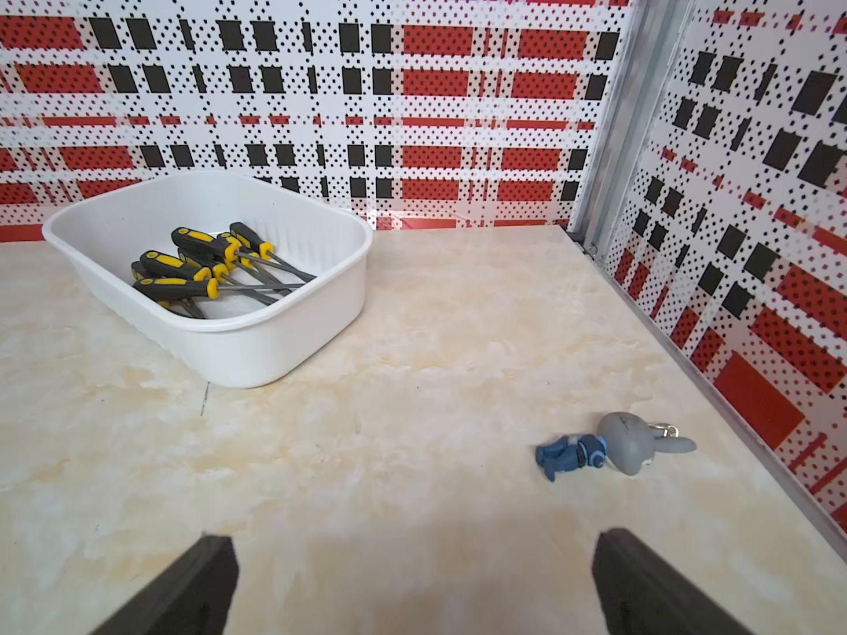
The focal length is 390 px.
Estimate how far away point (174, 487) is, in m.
0.22
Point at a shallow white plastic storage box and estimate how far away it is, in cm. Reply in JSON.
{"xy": [250, 341], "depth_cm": 24.3}
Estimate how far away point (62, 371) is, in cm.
28.2
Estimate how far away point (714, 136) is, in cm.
33.3
